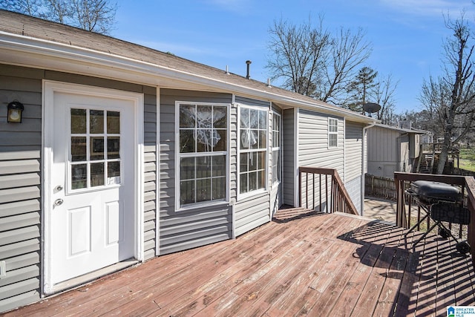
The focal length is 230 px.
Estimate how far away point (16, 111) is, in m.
2.111
